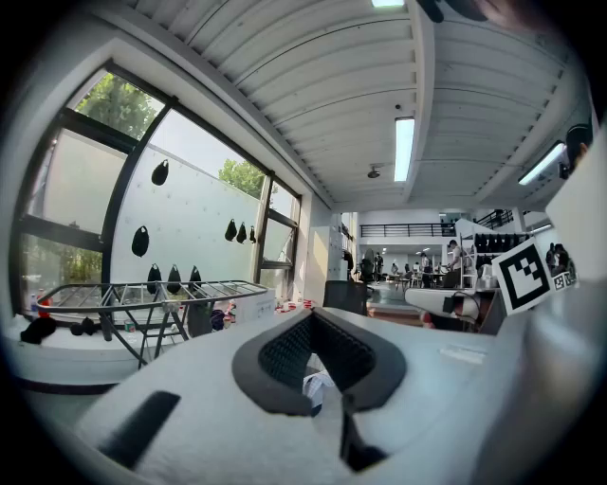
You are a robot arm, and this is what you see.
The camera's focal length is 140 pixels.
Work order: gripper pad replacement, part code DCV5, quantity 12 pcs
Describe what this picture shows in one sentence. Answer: A fisheye view from a gripper over a white table in a bright workshop, with a metal rack beside large windows on the left and people in the background.
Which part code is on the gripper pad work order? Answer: Part code DCV5
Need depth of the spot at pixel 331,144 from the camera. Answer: 190 centimetres from the camera.
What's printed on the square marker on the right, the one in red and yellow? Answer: The marker isn't red and yellow; it's a black and white blocky pattern.
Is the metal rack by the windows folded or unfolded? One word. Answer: Unfolded
